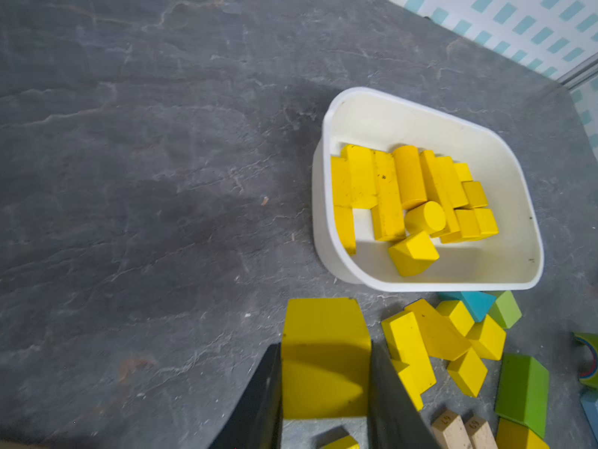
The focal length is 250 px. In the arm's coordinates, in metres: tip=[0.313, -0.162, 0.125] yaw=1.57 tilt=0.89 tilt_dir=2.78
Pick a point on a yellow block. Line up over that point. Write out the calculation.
Yellow block: pixel (324, 338)
Spot straight below the gripper: (323, 359)
Offset right in the picture ≈ -0.006 m
Offset up in the picture ≈ 0.008 m
Picture right, in the arm's axes = (cos(yaw), sin(yaw)) = (cos(1.57), sin(1.57)) = (0.001, 1.000)
Picture up, in the arm's axes = (-sin(yaw), cos(yaw)) = (-1.000, 0.001)
Move = offset right · picture right + offset up · picture up = -0.006 · (0.001, 1.000) + 0.008 · (-1.000, 0.001) = (-0.008, -0.006) m
Target = tip + move = (0.313, -0.162) + (-0.008, -0.006) = (0.305, -0.168) m
Distance to move = √((-0.008)² + (-0.006)²) = 0.010 m
Already lined up (within 0.02 m)? 0.010 < 0.02, so yes
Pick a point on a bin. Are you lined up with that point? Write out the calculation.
Bin: pixel (427, 113)
Spot straight below the gripper: (323, 359)
Offset right in the picture ≈ 0.132 m
Offset up in the picture ≈ 0.188 m
Picture right, in the arm's axes = (cos(yaw), sin(yaw)) = (cos(1.57), sin(1.57)) = (0.001, 1.000)
Picture up, in the arm's axes = (-sin(yaw), cos(yaw)) = (-1.000, 0.001)
Move = offset right · picture right + offset up · picture up = 0.132 · (0.001, 1.000) + 0.188 · (-1.000, 0.001) = (-0.188, 0.132) m
Target = tip + move = (0.313, -0.162) + (-0.188, 0.132) = (0.125, -0.030) m
Distance to move = √((-0.188)² + 0.132²) = 0.230 m
Lined up (within 0.02 m)? 0.230 ≥ 0.02, so no
